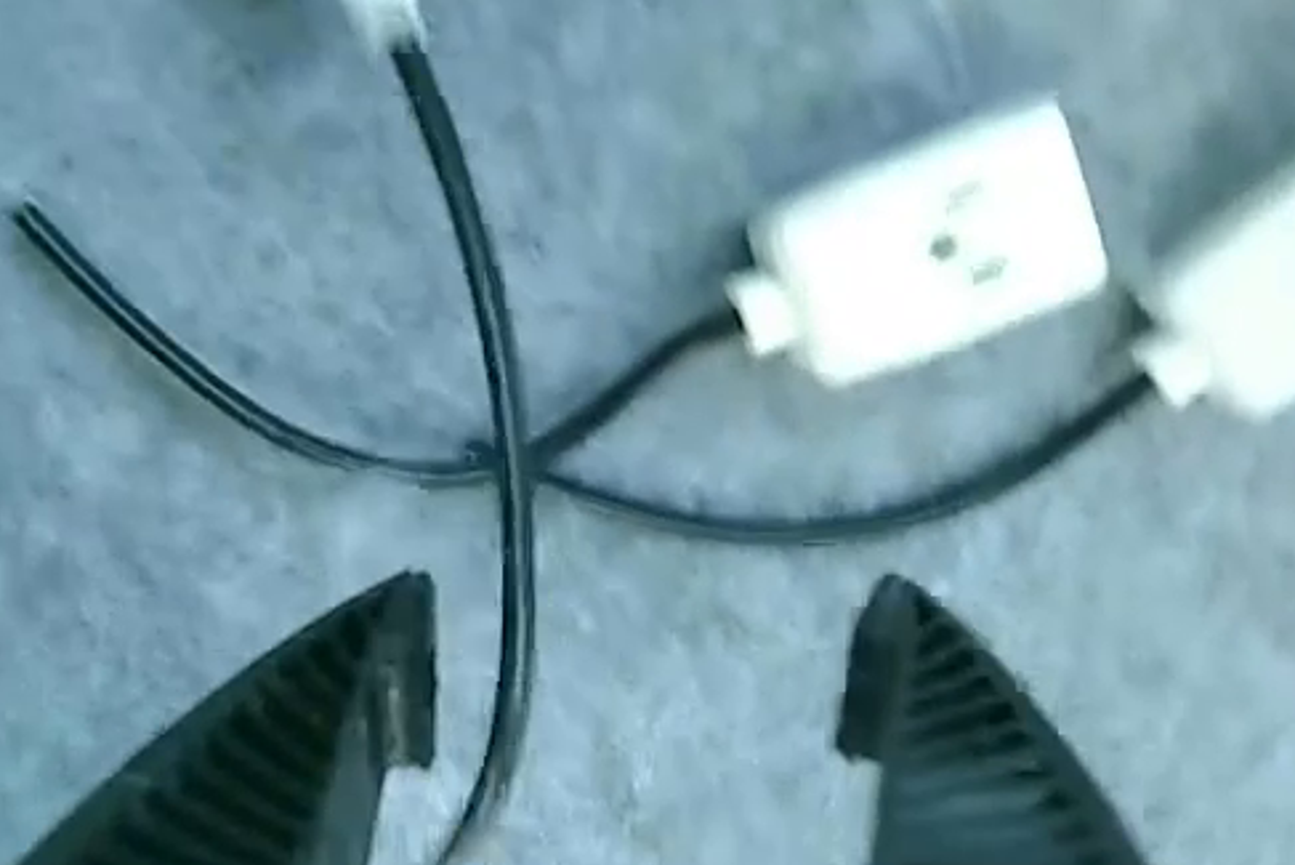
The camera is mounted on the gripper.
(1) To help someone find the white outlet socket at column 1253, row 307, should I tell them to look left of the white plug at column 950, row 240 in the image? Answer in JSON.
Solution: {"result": "no"}
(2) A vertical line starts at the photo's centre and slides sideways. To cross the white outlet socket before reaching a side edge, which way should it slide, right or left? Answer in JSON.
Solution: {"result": "right"}
